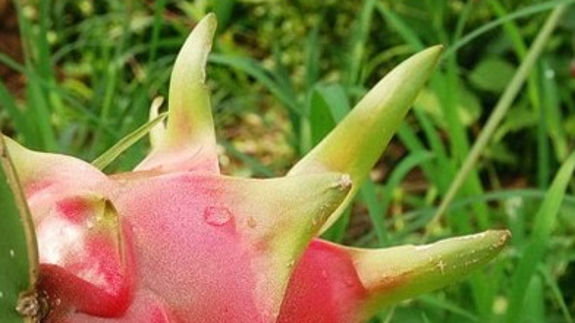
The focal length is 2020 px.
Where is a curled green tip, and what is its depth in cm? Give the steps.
Position in the image: (370, 124)
Edge pixels: (324, 229), (437, 47)
Size in pixels = √((437 - 324)² + (229 - 47)²) = 214 px
Actual size ≈ 5.5 cm
Depth = focal length × actual size / size in pixels = 2020 × 5.5 / 214 = 51.9 cm
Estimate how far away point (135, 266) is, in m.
0.481
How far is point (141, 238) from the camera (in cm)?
48.5
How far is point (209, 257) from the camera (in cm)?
48.1
